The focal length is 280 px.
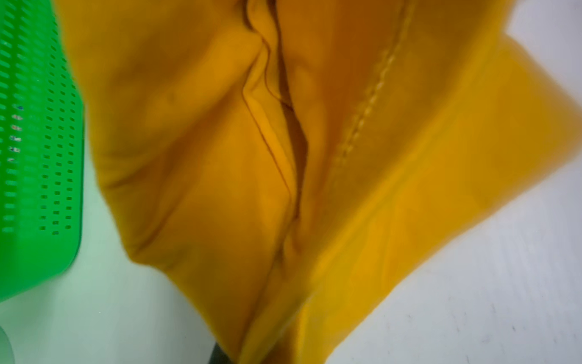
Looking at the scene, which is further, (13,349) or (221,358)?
(13,349)

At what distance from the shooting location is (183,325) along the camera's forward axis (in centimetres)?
20.5

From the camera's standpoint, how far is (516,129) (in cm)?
16.2

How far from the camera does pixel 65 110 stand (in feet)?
0.692

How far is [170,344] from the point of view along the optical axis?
0.205 metres

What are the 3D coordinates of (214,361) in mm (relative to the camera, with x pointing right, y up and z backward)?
(-20, -42, -72)

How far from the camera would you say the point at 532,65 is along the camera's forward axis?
0.551ft

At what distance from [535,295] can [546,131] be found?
7.7 cm

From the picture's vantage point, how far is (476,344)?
16.7cm

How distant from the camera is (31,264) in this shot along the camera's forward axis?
17.4cm

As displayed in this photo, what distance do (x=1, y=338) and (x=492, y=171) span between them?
407 millimetres

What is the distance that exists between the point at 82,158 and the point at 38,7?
11.6 centimetres

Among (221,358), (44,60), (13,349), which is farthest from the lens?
(13,349)

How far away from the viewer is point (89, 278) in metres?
0.228

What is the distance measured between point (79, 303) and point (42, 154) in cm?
12.4

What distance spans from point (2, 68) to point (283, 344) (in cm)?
22.3

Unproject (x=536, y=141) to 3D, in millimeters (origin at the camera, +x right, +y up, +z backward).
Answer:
(121, 20, -162)

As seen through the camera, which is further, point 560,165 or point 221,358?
point 560,165

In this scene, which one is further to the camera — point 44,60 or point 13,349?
point 13,349

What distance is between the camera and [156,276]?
21.2 centimetres

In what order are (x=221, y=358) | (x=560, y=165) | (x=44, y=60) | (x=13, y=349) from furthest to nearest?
(x=13, y=349) → (x=44, y=60) → (x=560, y=165) → (x=221, y=358)

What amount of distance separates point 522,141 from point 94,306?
31.0 cm

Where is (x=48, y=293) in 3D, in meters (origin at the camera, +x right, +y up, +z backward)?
(-0.222, -0.096, -0.238)
